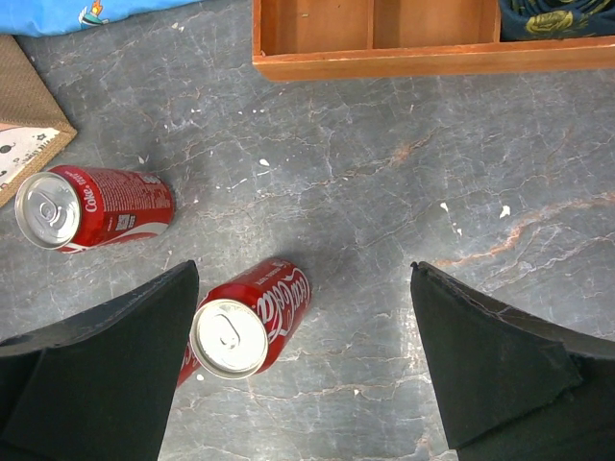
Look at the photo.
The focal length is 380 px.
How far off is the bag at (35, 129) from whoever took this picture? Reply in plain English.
The bag at (35, 129) appears at a camera distance of 34.0 cm.

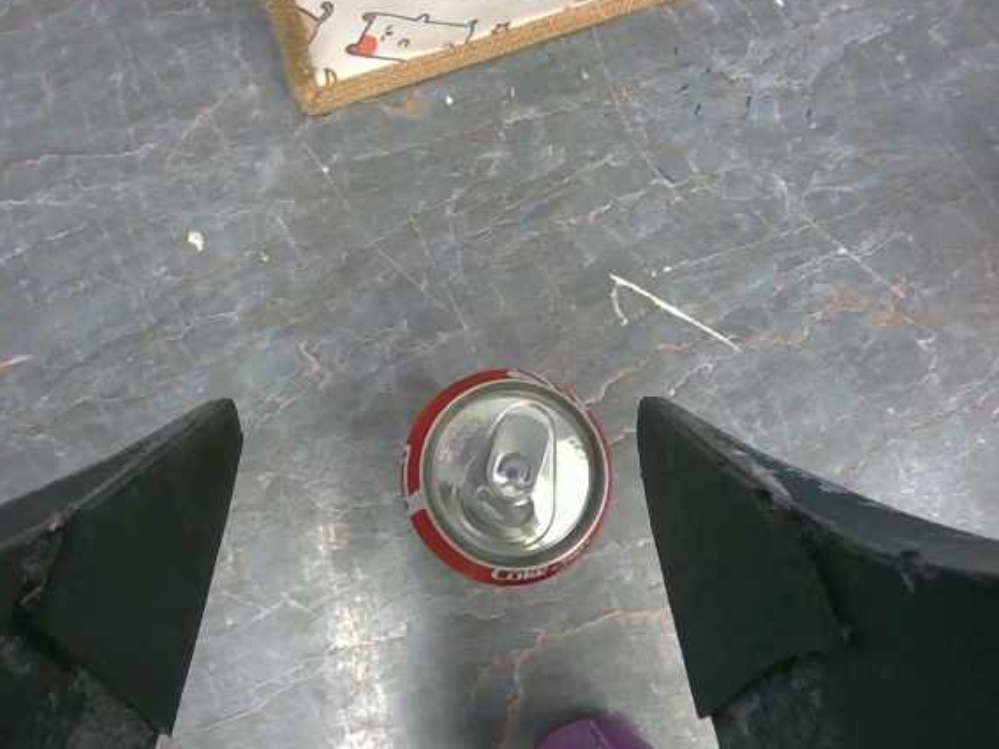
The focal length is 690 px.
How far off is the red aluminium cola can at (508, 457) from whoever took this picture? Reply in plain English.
The red aluminium cola can at (508, 457) appears at a camera distance of 19.7 cm.

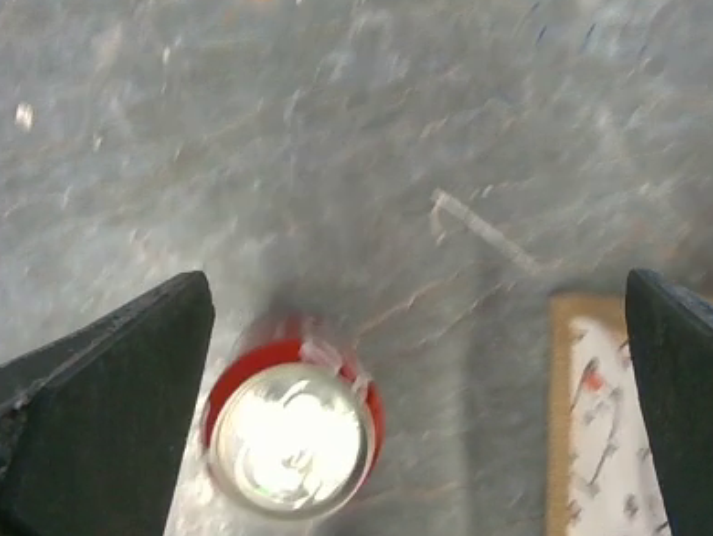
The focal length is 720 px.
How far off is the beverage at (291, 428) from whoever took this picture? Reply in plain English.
The beverage at (291, 428) appears at a camera distance of 24.0 cm.

